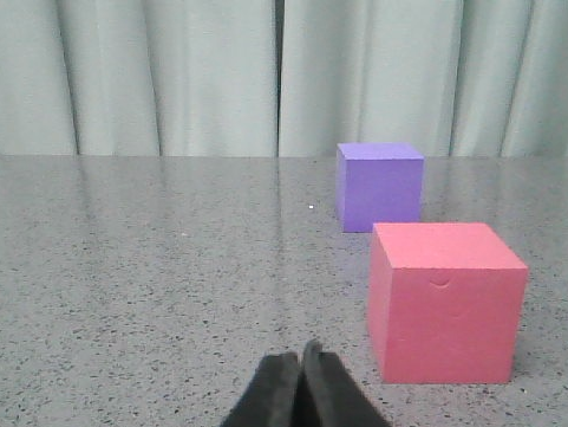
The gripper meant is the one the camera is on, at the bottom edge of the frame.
Check whether the end effector's approach axis comes within 3.1cm of the purple cube at column 380, row 176. no
Check whether the end effector's approach axis comes within 4.2cm of the pink-red cube at column 448, row 283. no
Estimate how much forward motion is left before the fingertips draw level with the pink-red cube at column 448, row 283. [centimetres] A rough figure will do. 14
How far in the gripper's pointing direction does the purple cube at column 380, row 176 lie beyond the fingertips (centimetres)? A rough figure will do. 34
